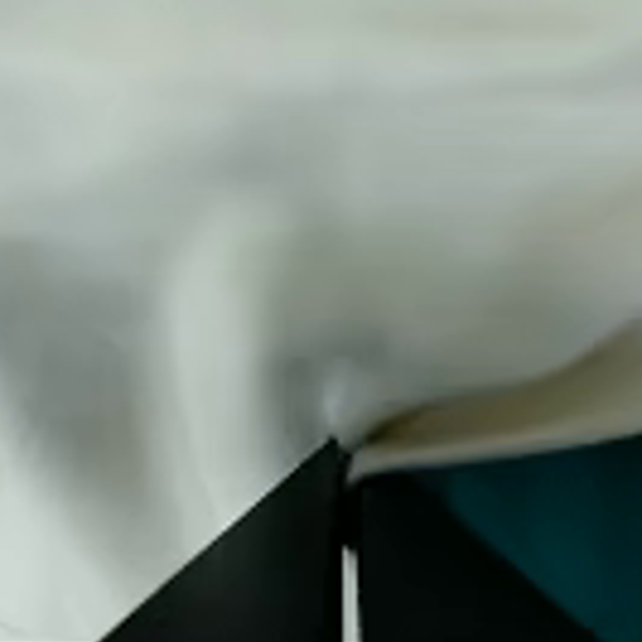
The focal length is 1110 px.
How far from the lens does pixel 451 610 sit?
0.111 m

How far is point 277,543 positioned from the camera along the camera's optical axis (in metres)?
0.129

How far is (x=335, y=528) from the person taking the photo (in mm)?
141

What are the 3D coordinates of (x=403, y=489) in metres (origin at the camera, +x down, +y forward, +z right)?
(0.022, 0.144, 0.011)

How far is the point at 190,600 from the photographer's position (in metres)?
0.114

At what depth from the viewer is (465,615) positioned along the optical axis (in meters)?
0.110

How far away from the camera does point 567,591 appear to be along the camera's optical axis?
0.161m

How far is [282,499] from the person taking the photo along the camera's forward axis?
142 mm

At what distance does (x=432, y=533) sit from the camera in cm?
13.1

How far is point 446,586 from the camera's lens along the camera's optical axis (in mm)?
117
